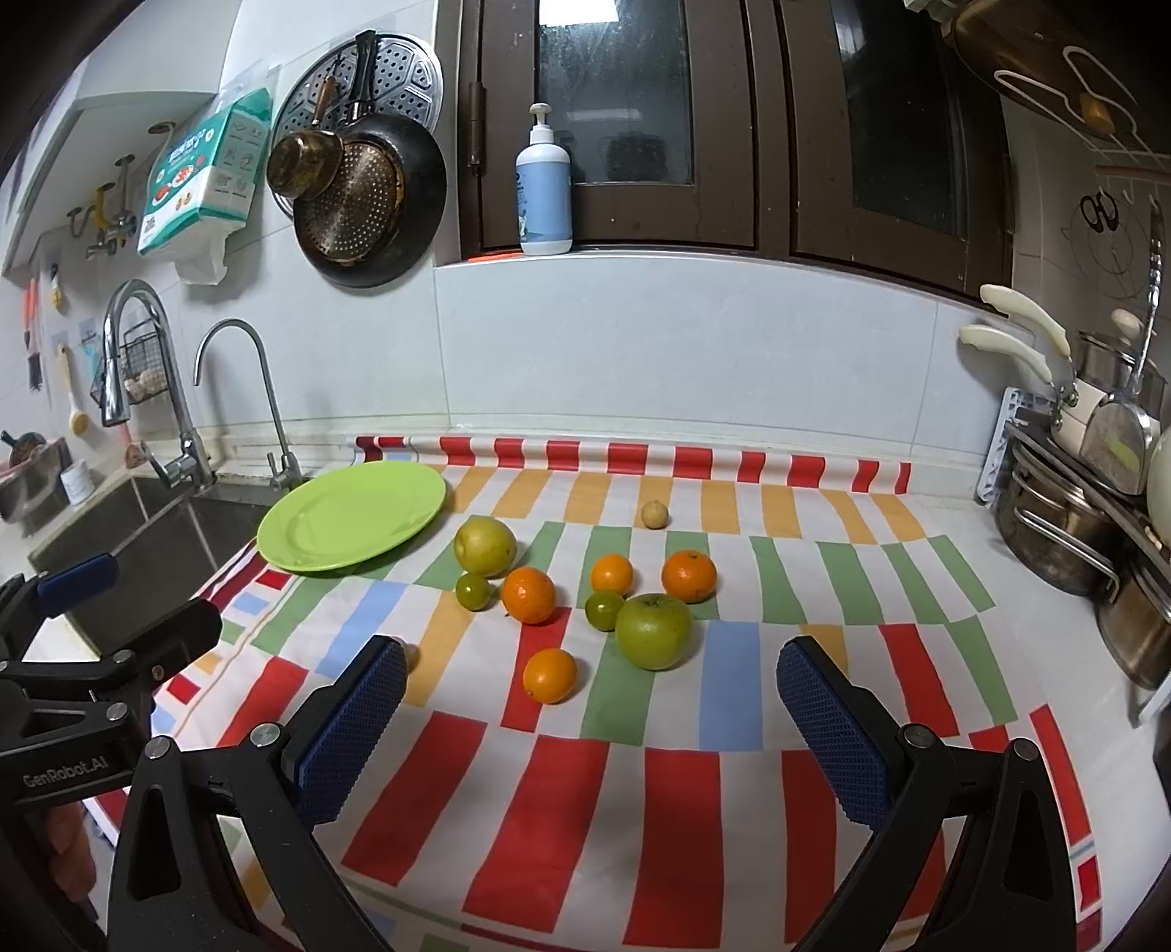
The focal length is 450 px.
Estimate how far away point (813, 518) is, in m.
0.437
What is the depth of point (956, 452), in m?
0.457
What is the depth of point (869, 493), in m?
0.476
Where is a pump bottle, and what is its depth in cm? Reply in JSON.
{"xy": [544, 195], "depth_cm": 40.7}
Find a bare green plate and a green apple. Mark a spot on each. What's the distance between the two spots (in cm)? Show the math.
Bare green plate: at (352, 517), depth ≈ 44.7 cm
Green apple: at (653, 632), depth ≈ 26.3 cm
Gap in the image plane ≈ 30.7 cm
Depth gap = 44.7 - 26.3 = 18.4 cm
Straight-line distance = √(gap in the image plane² + depth gap²) = √(30.7² + 18.4²) = 35.8 cm
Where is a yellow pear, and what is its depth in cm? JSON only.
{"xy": [485, 546], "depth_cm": 34.6}
